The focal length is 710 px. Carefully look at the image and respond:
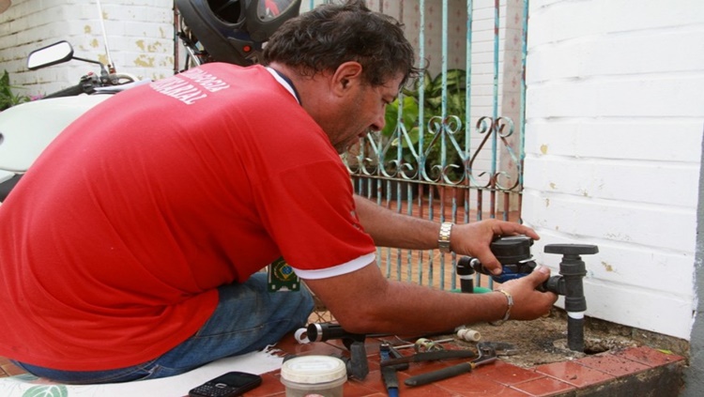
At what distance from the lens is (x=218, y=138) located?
1.98m

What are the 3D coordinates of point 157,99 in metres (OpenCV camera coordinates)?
(-0.57, -0.29, 2.10)

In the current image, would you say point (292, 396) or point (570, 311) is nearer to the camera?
point (292, 396)

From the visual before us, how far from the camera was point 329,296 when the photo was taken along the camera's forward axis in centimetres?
201

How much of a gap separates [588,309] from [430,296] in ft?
2.86

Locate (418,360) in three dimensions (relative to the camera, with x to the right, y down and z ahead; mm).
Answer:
(218, 536, 2354)

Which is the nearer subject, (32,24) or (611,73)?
(611,73)

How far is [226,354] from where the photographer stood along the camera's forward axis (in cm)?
235

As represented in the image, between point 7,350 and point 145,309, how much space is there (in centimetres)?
43

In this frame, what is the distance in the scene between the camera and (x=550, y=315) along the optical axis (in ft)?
9.70

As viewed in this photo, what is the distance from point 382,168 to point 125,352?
2.31m

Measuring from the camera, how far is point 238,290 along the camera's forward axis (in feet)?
7.86

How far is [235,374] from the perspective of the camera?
7.29 ft

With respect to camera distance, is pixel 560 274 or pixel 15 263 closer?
pixel 15 263

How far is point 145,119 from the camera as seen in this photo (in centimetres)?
204

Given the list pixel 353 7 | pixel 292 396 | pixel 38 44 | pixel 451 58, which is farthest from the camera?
pixel 451 58

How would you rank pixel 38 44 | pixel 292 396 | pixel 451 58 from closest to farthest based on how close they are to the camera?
pixel 292 396 → pixel 38 44 → pixel 451 58

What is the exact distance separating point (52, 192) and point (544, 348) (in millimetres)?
1736

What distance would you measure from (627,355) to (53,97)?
2712 millimetres

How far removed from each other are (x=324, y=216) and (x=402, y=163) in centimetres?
218

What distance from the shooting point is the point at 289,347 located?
257cm

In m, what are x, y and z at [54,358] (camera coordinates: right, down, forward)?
(-0.86, 0.46, 2.06)

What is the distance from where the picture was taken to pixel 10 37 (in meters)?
6.94
